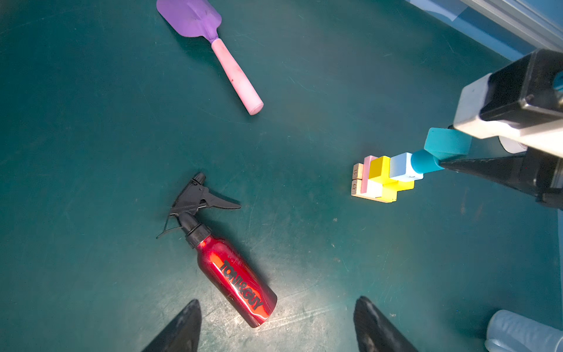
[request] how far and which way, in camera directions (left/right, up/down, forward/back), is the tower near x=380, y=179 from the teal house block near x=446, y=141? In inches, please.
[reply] left by 0.9, down by 1.3, forward by 3.6
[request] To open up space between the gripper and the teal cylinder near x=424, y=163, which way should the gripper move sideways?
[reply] left
